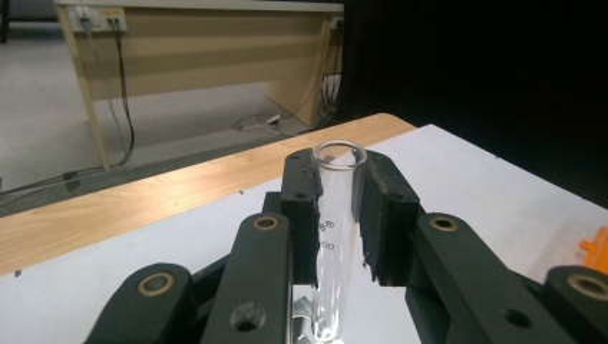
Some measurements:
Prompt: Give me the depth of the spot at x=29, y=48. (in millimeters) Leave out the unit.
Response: 2679

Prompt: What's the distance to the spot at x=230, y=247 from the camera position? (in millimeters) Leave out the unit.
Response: 293

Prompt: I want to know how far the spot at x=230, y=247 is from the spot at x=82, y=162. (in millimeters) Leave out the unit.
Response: 1506

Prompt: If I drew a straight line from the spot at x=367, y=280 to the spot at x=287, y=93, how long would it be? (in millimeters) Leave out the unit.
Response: 1887

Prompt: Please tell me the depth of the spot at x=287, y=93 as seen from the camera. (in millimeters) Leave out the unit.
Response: 2056

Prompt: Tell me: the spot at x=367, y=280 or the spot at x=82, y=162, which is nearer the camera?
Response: spot at x=367, y=280

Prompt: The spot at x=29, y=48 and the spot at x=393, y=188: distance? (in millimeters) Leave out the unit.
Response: 3697

